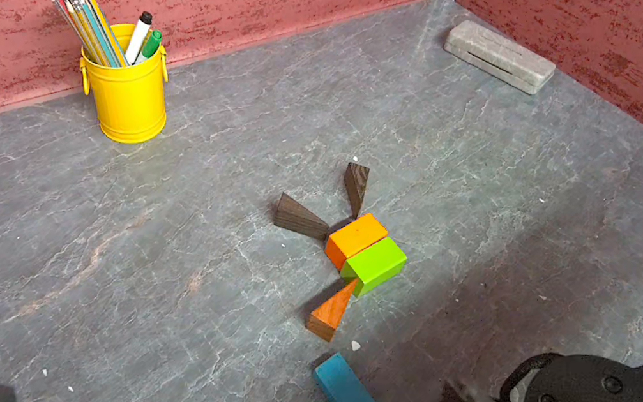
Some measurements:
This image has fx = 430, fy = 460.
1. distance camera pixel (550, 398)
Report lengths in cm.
Relative to the camera, pixel (550, 398) sits at a depth of 24.7 cm.
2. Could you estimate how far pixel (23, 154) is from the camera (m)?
The range from the camera to pixel (23, 154) is 0.487 m.
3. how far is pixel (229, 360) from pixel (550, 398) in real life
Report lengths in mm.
As the crow flies, pixel (550, 398) to pixel (229, 360) is 257 mm.
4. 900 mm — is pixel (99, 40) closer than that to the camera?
yes
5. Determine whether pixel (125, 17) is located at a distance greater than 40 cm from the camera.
yes
